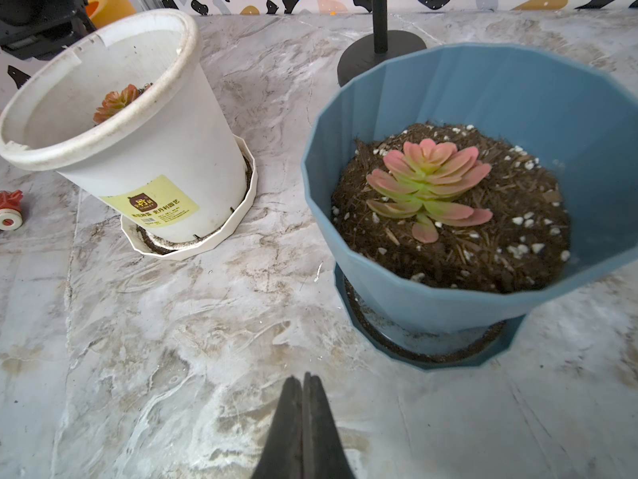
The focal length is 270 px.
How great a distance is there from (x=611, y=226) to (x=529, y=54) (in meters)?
0.09

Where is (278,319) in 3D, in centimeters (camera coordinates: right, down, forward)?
(-3.5, 6.4, 22.7)

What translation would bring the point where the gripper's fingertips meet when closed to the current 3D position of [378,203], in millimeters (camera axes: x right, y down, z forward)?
(39, -69, 60)

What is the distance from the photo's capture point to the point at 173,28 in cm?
21.3

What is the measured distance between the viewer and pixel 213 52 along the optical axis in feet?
1.54

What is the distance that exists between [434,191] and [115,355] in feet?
0.97

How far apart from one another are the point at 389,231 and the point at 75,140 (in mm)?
188

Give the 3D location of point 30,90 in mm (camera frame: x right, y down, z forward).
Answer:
(-240, -115, 207)

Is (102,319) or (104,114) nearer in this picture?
(104,114)

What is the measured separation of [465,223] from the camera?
0.456 feet

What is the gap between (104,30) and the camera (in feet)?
0.74

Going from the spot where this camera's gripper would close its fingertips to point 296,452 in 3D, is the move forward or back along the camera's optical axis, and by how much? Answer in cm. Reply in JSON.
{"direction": "back", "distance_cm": 3.2}

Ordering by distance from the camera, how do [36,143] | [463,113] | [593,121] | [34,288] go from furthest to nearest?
[34,288] > [36,143] > [463,113] > [593,121]

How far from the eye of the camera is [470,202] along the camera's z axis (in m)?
0.15

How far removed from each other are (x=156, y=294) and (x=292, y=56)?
1.208 feet

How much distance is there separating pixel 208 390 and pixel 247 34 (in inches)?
20.90

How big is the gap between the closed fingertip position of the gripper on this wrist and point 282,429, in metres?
0.03

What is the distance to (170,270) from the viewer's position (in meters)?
0.27

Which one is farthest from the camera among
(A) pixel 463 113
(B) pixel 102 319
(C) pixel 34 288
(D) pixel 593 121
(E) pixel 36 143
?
(C) pixel 34 288

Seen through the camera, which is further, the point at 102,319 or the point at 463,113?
the point at 102,319

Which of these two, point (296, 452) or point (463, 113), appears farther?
point (463, 113)

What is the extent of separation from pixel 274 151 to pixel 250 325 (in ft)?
0.63

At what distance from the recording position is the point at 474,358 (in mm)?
186

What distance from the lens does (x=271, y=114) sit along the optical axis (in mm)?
356

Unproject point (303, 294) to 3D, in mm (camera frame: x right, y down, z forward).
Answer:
(-14, 45, 233)

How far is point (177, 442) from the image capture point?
0.20 m

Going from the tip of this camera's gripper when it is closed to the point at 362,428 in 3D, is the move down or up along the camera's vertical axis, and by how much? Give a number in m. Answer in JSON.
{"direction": "down", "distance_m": 0.069}
